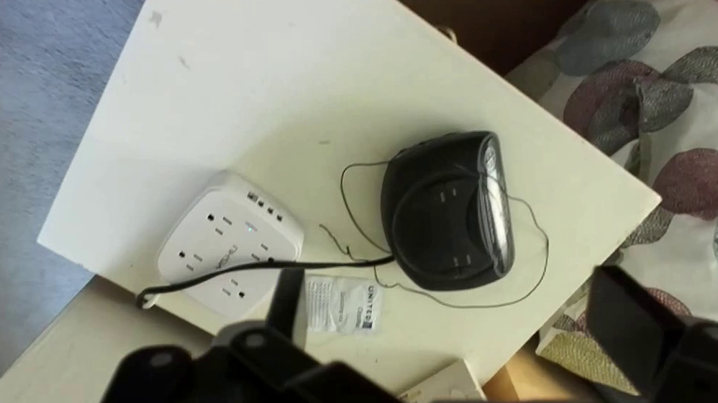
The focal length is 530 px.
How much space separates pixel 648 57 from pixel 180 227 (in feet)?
2.272

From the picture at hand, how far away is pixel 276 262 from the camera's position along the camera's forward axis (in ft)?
1.494

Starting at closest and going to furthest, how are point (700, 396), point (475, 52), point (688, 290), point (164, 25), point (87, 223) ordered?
point (700, 396) → point (164, 25) → point (87, 223) → point (688, 290) → point (475, 52)

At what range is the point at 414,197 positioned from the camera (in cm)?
42.6

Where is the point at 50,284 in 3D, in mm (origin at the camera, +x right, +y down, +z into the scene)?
(-788, 212, 1331)

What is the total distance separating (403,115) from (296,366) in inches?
14.40

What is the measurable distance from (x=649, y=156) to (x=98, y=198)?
2.259 ft

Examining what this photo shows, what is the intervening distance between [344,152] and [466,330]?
0.221 m

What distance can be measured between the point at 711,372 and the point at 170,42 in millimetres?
429

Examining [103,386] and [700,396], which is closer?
[700,396]

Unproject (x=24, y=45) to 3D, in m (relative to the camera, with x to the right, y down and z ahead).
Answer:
(-0.703, -0.328, 1.113)

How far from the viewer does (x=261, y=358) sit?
10.8cm

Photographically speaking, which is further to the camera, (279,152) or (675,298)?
(675,298)

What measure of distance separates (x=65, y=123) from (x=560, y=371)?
1.116 metres

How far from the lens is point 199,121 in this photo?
453 mm

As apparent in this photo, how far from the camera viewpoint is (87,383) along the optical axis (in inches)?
17.48

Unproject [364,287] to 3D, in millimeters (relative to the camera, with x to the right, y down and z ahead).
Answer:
(5, 84, 510)

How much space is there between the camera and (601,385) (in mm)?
628

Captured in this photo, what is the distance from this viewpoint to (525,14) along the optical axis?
1021mm

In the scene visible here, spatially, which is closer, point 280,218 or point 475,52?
point 280,218

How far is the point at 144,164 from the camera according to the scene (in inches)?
18.44

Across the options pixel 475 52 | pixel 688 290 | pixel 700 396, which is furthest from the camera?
pixel 475 52

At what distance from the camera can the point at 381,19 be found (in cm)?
42.2
